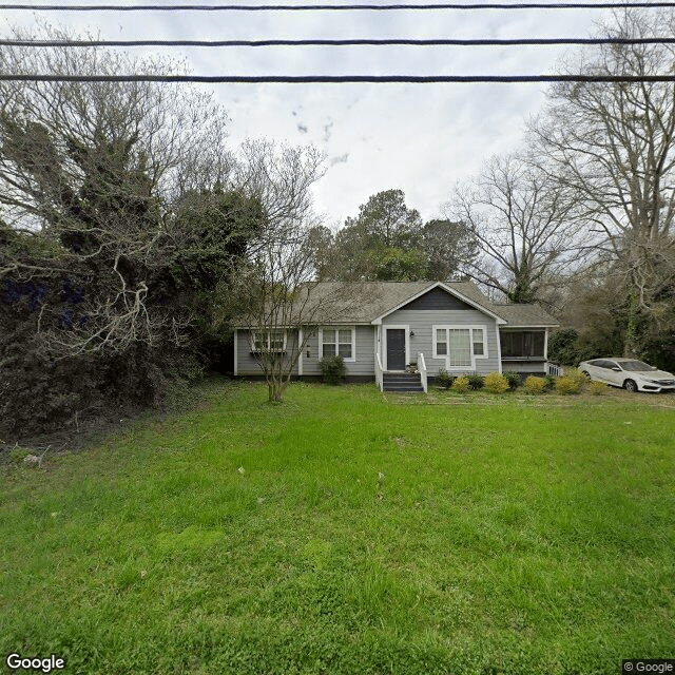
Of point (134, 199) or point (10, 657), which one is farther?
point (134, 199)

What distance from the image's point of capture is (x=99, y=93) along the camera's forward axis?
7.73 metres

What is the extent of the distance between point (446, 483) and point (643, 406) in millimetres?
9121

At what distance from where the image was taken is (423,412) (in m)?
8.85

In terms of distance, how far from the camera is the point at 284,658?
2.28 meters

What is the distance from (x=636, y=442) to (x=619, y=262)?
12.3 metres

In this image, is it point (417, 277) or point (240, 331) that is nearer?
point (240, 331)

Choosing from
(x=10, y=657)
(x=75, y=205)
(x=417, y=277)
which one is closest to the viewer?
(x=10, y=657)

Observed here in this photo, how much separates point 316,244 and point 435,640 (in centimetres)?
854

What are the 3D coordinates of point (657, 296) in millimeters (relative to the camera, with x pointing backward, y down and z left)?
(-15586, -1881, -14829)

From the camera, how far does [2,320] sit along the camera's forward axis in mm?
6668

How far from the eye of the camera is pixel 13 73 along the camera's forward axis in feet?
25.2

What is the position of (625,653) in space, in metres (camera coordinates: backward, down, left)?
(-2.26, 2.12, -1.94)

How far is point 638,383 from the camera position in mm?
12797

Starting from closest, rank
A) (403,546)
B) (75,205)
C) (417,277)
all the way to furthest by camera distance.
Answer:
(403,546), (75,205), (417,277)

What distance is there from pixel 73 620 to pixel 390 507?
3.07 metres

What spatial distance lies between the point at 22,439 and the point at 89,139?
6775 mm

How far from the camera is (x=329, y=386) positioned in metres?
13.8

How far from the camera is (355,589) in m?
2.80

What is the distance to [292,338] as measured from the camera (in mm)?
13461

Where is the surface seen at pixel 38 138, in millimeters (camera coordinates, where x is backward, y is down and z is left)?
(-7121, -4208, 6329)

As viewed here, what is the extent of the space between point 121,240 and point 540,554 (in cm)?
844

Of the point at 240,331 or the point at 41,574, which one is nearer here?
the point at 41,574
